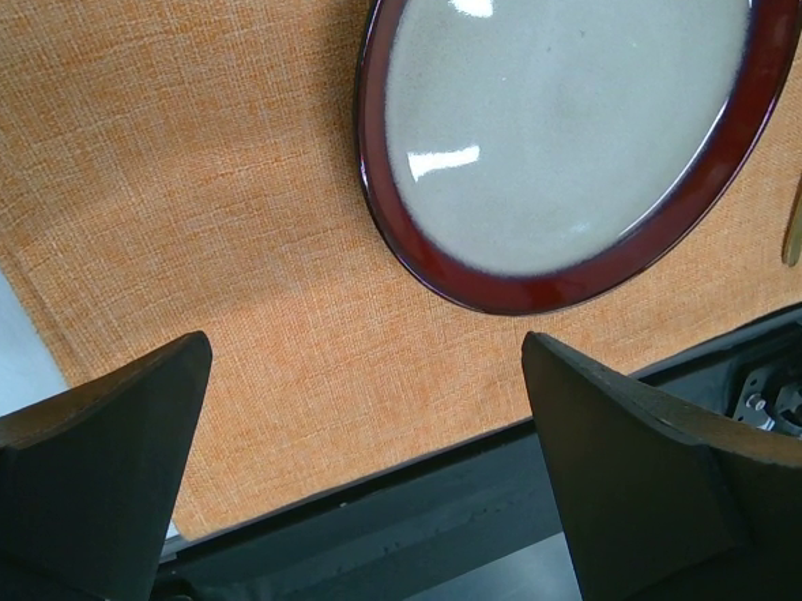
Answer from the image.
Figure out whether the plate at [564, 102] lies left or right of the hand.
Right
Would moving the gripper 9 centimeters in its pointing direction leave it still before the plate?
Yes
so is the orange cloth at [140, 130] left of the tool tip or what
Yes
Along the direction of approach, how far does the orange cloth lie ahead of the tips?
About 7.1 centimeters
